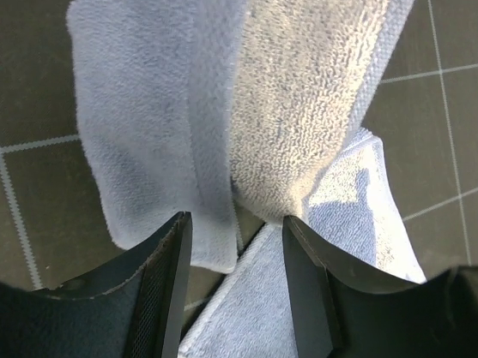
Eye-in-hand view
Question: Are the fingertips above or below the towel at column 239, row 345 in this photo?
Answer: Above

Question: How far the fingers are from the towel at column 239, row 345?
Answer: Approx. 99 millimeters

